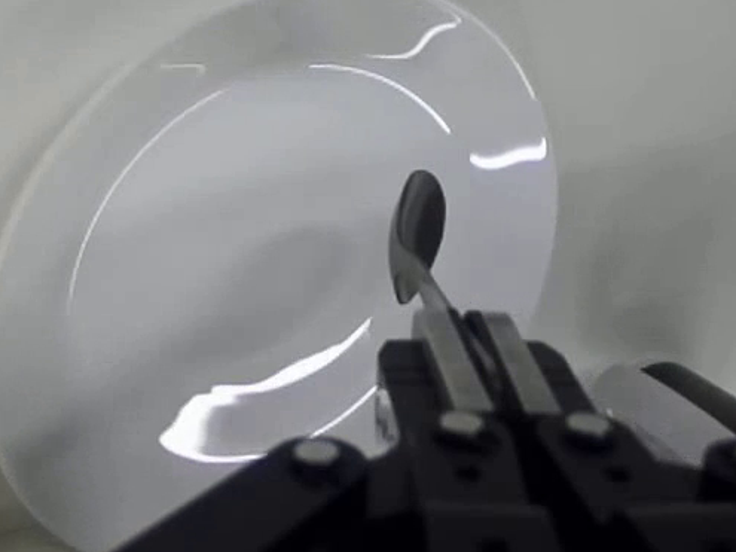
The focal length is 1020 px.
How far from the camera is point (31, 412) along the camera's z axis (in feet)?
0.868

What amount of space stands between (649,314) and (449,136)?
0.506ft

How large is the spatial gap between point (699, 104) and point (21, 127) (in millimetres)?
251

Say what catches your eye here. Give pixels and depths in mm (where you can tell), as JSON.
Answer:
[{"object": "spoon", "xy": [424, 219]}, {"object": "plate", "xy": [205, 240], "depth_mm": 283}]

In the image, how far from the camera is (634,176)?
1.255ft

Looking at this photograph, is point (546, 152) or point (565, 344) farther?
point (565, 344)

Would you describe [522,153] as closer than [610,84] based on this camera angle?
Yes

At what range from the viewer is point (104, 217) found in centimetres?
26.0

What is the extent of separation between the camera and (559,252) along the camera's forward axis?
37.7 centimetres

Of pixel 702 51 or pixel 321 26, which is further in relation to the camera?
pixel 702 51

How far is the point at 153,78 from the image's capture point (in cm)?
24.8

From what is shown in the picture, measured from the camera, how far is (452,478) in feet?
0.371

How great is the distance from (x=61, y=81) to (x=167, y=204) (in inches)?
1.75

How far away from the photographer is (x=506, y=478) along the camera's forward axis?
0.114 meters

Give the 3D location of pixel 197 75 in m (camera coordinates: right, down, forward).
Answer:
(-0.044, -0.051, 0.255)

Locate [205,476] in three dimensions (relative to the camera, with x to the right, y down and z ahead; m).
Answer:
(-0.052, 0.064, 0.321)

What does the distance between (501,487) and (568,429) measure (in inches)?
0.76

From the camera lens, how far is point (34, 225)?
9.55 inches
